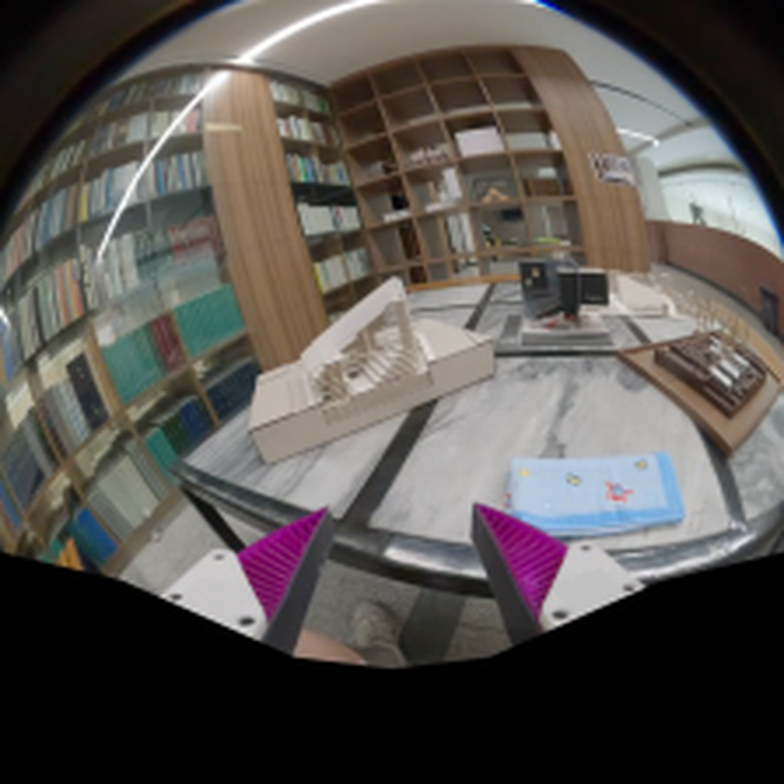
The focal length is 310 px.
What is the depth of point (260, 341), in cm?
177.8
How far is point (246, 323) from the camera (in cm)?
167.6
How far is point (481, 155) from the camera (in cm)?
217.3
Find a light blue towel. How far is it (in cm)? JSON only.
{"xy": [624, 495], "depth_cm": 28.4}
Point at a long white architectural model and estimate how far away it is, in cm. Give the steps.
Location: (376, 362)
Edge pixels: (344, 319), (385, 419)
Size in pixels = √((385 - 344)² + (419 - 319)²) = 108 px
Real size ≈ 22.8 cm
Depth = focal length · real size / size in pixels = 310 · 22.8 / 108 = 65.4 cm
